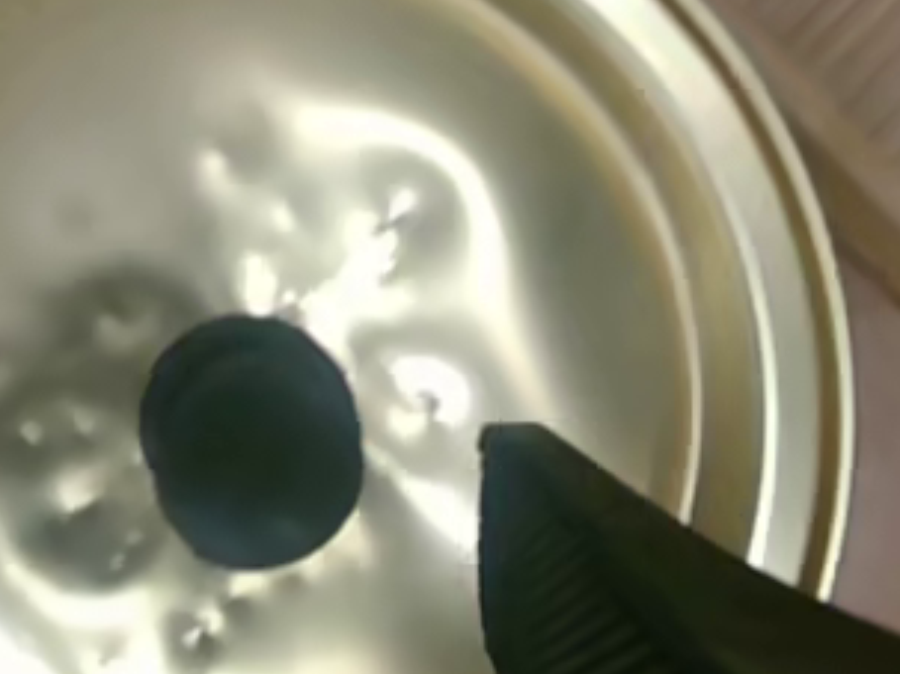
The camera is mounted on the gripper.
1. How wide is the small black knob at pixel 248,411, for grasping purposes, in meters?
0.022 m
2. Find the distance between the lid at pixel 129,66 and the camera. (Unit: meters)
0.148 m
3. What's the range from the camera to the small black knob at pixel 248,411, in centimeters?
12.3 cm
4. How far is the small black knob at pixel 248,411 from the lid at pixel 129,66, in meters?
0.050 m
